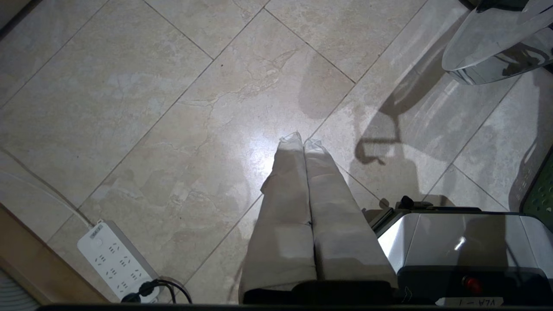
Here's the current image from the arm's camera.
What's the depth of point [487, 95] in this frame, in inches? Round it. 30 in
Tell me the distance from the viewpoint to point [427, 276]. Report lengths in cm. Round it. 48 cm
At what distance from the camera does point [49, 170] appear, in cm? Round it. 73 cm
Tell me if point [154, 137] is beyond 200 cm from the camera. no
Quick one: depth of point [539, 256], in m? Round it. 0.49 m
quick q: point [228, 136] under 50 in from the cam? yes
